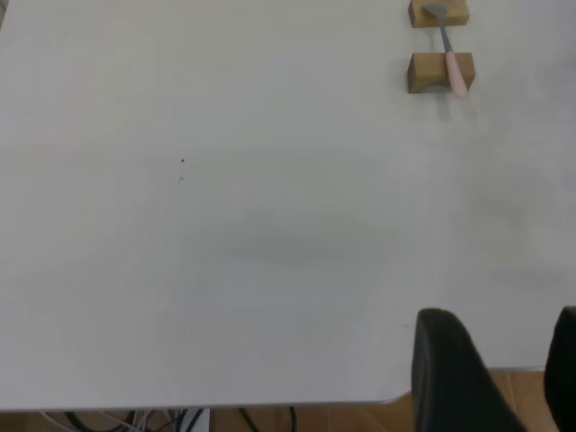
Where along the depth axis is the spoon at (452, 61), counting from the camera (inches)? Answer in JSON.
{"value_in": 21.7}
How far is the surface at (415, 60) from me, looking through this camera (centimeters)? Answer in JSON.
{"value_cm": 55.7}
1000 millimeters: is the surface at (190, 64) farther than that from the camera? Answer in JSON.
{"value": false}
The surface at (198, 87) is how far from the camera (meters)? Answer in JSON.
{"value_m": 0.580}
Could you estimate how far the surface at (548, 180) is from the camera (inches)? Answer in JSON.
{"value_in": 20.9}
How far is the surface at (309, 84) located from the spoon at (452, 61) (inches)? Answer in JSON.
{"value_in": 5.7}
